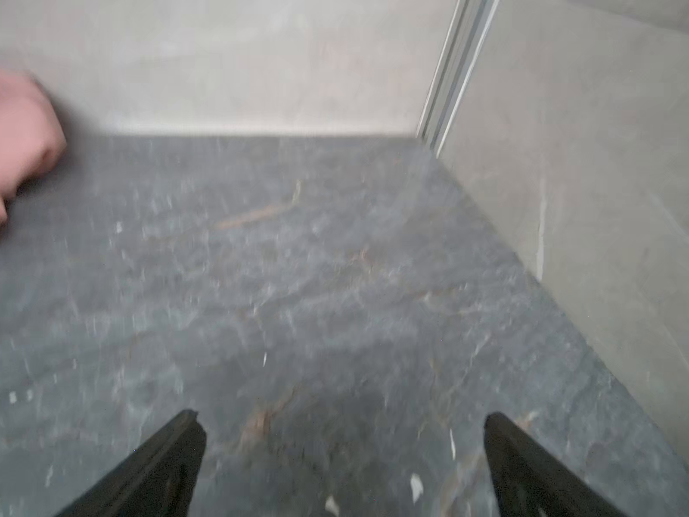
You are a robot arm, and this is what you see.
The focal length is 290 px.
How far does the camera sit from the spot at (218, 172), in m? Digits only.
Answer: 0.321
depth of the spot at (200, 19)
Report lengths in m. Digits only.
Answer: 0.321
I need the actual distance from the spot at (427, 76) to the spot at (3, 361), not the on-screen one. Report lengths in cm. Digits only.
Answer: 52.6
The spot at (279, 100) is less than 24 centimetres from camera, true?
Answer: No
